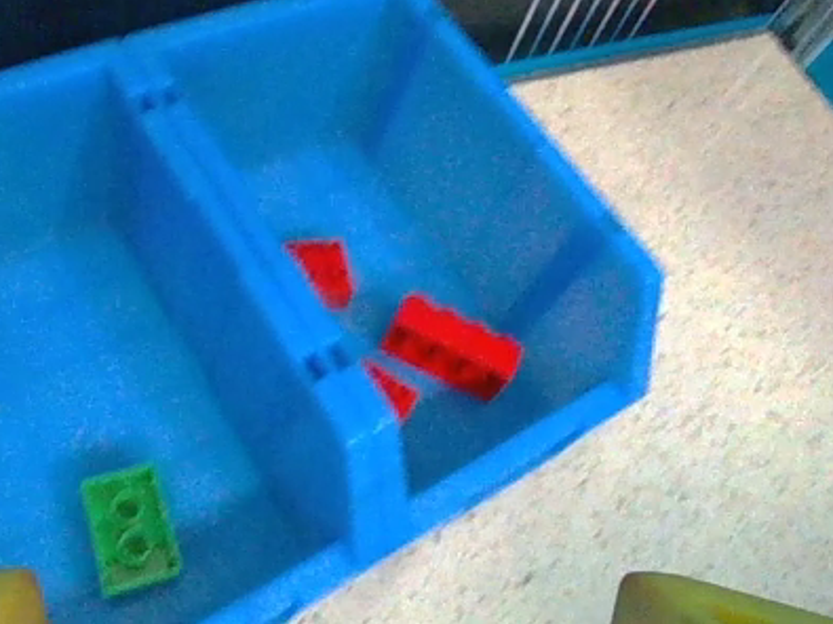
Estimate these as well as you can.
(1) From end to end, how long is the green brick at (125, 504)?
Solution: 4.8 centimetres
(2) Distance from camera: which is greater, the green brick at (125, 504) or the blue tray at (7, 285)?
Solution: the blue tray
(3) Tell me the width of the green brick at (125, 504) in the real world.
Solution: 3.1 centimetres
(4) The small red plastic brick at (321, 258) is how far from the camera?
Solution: 42.5 centimetres
